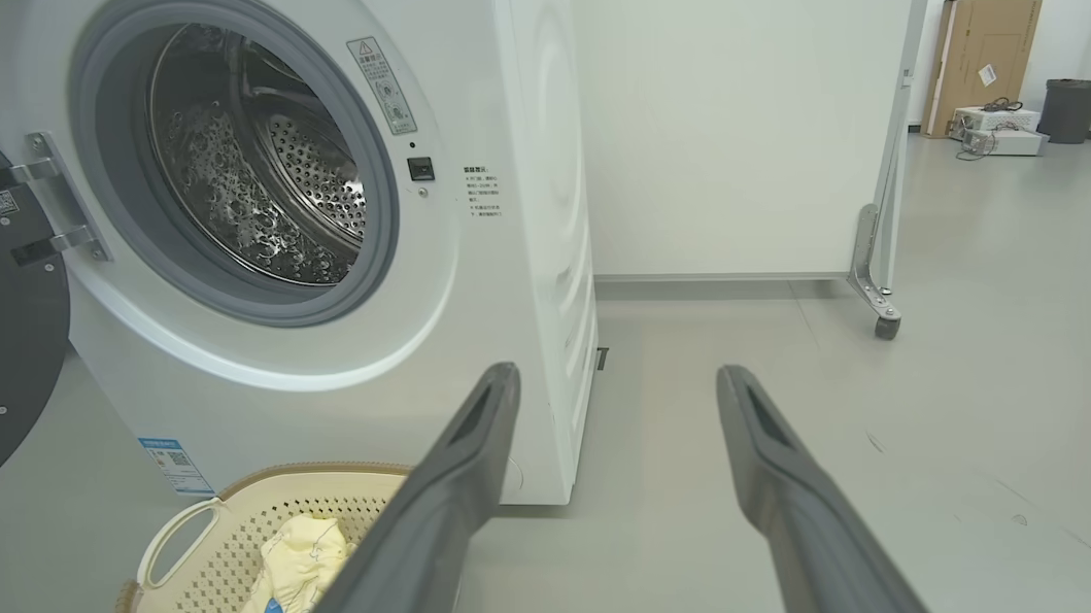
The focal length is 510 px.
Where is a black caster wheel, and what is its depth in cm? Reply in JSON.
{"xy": [889, 326], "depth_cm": 102.9}
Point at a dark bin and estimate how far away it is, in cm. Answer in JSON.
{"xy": [1072, 102], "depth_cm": 229.0}
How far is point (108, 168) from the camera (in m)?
0.50
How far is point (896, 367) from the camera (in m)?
0.97
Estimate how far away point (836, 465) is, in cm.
76.3
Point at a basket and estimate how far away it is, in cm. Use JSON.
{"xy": [174, 612], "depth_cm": 49.1}
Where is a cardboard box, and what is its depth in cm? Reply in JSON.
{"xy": [990, 25], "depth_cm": 238.3}
